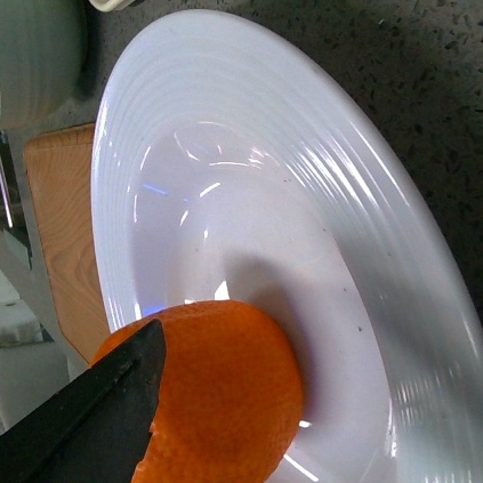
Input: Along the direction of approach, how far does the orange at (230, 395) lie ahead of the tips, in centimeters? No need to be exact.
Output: The orange at (230, 395) is 2 cm ahead.
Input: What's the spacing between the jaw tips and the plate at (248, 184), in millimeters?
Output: It measures 78 mm.
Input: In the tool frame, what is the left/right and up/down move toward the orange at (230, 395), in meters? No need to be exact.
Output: Go 0.03 m to the left and 0.04 m down.
